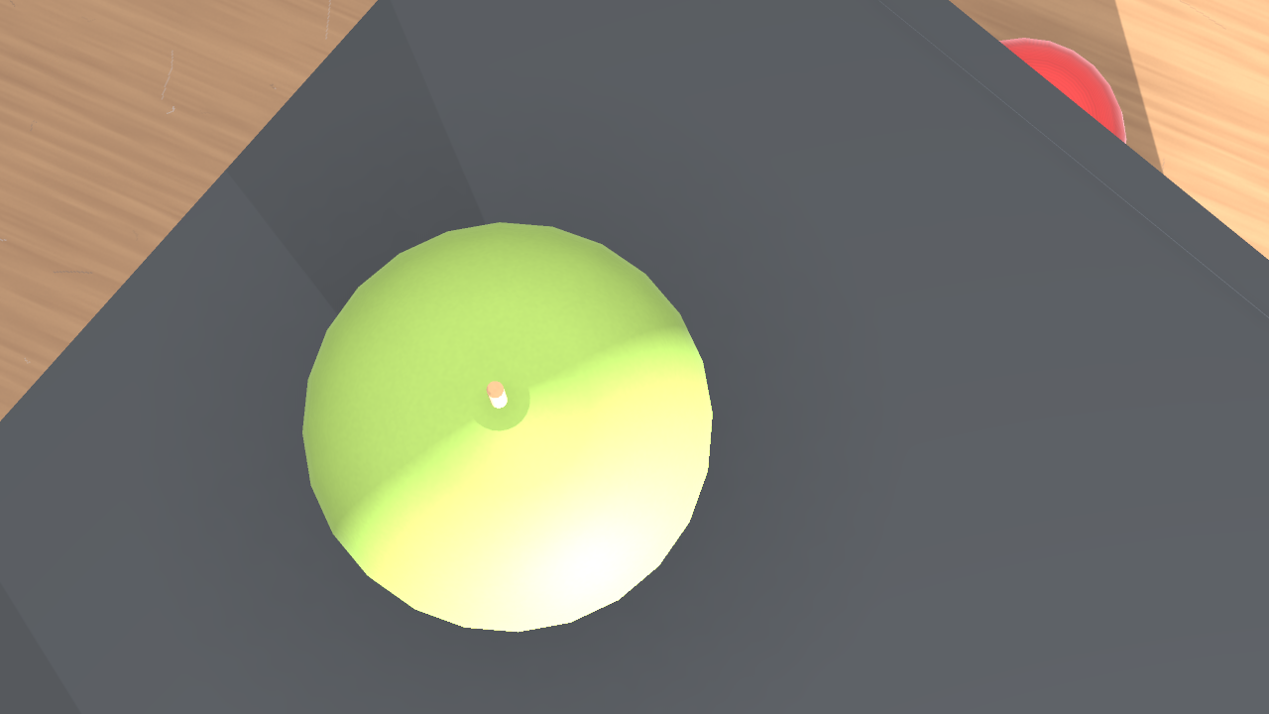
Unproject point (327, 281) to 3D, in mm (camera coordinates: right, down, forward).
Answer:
(-52, -13, 473)

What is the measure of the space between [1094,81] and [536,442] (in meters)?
0.51

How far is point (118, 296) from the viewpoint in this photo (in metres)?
0.47

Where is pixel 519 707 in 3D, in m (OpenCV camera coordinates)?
(-0.019, 0.058, 0.461)

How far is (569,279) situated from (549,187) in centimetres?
5.9

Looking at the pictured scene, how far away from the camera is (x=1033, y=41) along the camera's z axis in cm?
88.8

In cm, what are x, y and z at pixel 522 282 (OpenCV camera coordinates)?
(-1.7, -1.1, 41.7)

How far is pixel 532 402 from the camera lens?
1.343 ft

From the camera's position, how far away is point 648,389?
0.42 metres

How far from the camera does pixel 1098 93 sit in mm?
877

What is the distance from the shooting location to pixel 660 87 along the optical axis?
0.48 m

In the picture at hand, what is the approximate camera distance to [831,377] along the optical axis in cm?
47.0

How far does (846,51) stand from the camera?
479 millimetres

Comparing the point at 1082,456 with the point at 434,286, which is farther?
the point at 1082,456

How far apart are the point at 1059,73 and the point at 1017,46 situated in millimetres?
18

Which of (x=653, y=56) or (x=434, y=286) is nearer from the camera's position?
(x=434, y=286)

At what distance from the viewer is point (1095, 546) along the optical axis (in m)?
0.47

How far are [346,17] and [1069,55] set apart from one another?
24.3 centimetres

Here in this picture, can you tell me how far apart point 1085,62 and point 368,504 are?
1.694 ft

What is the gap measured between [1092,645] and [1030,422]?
0.127 feet

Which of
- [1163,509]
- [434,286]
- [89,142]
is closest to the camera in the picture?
[434,286]

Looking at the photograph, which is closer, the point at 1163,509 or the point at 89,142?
the point at 1163,509

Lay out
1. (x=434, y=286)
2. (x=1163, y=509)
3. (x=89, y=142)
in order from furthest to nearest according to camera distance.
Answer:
(x=89, y=142) > (x=1163, y=509) > (x=434, y=286)
